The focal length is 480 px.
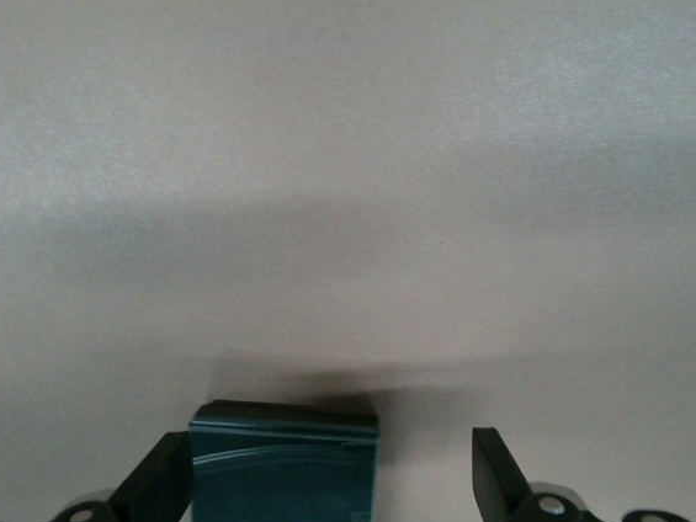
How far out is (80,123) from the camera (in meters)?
0.18

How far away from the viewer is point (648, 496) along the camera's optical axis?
0.610 feet

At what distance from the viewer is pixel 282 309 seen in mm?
183

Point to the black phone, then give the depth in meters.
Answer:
(281,485), 0.177 meters

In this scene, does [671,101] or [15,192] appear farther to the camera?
[15,192]

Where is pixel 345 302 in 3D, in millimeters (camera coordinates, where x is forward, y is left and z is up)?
(181, 1, -16)

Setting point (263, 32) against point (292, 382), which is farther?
point (292, 382)

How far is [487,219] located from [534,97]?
4.5 centimetres

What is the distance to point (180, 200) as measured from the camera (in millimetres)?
178

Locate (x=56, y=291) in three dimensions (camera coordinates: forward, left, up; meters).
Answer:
(0.188, 0.114, -0.012)

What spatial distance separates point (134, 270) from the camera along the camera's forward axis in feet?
0.60

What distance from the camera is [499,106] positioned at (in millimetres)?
165

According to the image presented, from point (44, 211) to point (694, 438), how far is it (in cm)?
26.6

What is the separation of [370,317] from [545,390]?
0.243 feet

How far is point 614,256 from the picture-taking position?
6.72 inches

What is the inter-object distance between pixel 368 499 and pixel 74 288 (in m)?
0.14

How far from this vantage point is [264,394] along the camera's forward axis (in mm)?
190
